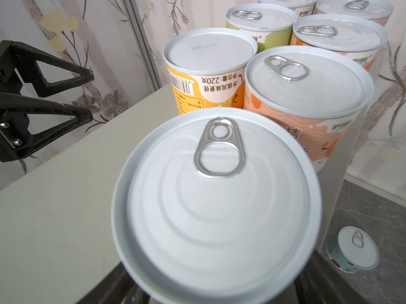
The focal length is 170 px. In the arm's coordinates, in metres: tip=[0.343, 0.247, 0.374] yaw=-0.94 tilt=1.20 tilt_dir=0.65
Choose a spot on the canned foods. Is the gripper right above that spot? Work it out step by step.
Canned foods: at (217, 200)
Going straight down, the gripper lands at: (220, 244)
Gap right in the picture ~ 0.001 m
Gap up in the picture ~ 0.003 m
Picture right, in the arm's axes = (cos(yaw), sin(yaw)) = (cos(-0.94), sin(-0.94)) = (0.590, -0.808)
Picture up, in the arm's axes = (-sin(yaw), cos(yaw)) = (0.808, 0.590)
Move = gap right * picture right + gap up * picture up = 0.001 * (0.590, -0.808) + 0.003 * (0.808, 0.590) = (0.003, 0.001) m
Target = tip + move = (0.343, 0.247) + (0.003, 0.001) = (0.346, 0.248) m
Length of the move = sqrt(0.003**2 + 0.001**2) = 0.003 m
Lined up (within 0.02 m)? 0.003 < 0.02, so yes
